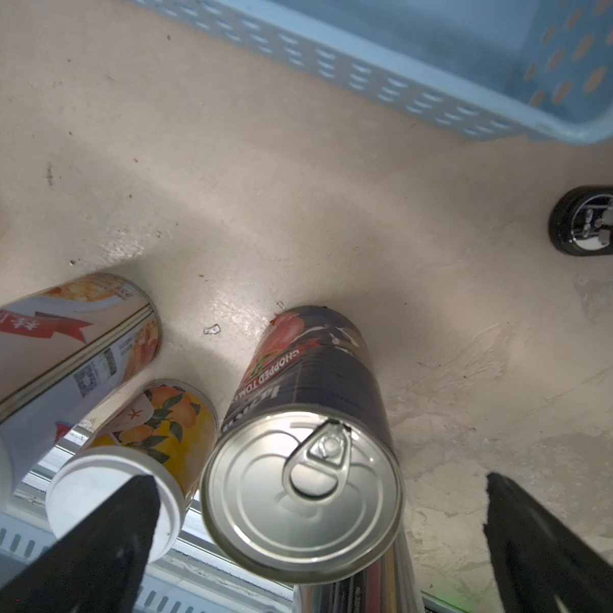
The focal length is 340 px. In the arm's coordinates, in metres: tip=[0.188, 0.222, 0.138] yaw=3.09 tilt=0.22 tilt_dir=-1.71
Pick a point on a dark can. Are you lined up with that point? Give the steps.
Dark can: pixel (303, 499)
Where the gripper would land: (321, 440)
Gap right in the image ≈ -0.007 m
Gap up in the image ≈ -0.022 m
Image right, in the arm's axes = (cos(yaw), sin(yaw)) = (cos(3.09), sin(3.09)) = (-0.999, 0.052)
Image up, in the arm's axes = (-sin(yaw), cos(yaw)) = (-0.052, -0.999)
Move = gap right × image right + gap up × image up = -0.007 × (-0.999, 0.052) + (-0.022) × (-0.052, -0.999) = (0.008, 0.022) m
Target = tip + move = (0.188, 0.222) + (0.008, 0.022) = (0.196, 0.244) m
Distance to move = √(0.008² + 0.022²) = 0.023 m
Lined up (within 0.02 m)? 0.023 ≥ 0.02, so no
